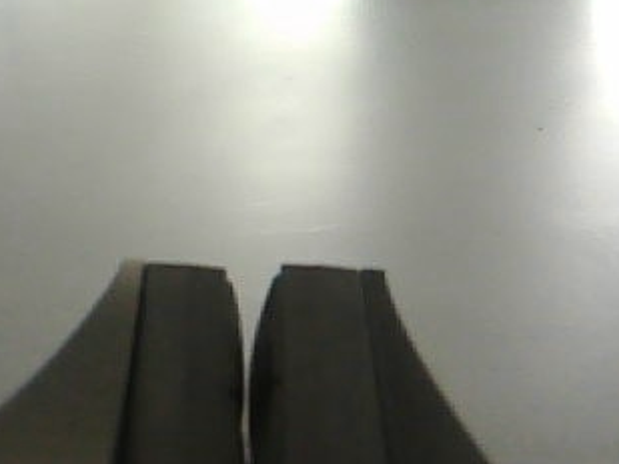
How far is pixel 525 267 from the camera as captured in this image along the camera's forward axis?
1804 millimetres

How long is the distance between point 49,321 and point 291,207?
21.40 inches

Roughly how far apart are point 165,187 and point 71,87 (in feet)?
1.88

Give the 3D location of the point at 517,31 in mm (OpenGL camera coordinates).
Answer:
(561, 543, -2693)

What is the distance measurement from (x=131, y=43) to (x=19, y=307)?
1.17 metres

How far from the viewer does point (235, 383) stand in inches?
4.22

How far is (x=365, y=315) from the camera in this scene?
0.378 feet

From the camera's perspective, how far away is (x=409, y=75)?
8.090ft

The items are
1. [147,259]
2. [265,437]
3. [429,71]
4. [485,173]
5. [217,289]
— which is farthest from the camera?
[429,71]

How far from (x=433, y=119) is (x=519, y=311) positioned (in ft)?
2.26

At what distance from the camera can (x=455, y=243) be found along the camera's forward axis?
6.106ft

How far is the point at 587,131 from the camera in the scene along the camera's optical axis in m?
2.22

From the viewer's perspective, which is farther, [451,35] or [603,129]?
[451,35]

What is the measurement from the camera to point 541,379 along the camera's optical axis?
1.56m

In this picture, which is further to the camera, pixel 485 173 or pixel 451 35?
pixel 451 35

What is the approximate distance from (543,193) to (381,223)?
0.34 metres

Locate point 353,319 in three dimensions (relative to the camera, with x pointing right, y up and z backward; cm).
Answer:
(0.5, -1.0, -11.4)

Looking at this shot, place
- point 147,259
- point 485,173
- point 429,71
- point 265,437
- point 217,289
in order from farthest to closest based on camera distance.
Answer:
point 429,71 → point 485,173 → point 147,259 → point 217,289 → point 265,437

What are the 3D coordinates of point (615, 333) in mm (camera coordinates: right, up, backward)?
(482, -155, -1659)

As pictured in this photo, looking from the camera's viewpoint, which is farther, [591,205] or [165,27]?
[165,27]

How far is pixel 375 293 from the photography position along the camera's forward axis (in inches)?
4.80

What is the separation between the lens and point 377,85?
2.42 metres

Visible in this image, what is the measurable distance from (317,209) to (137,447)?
1848 millimetres
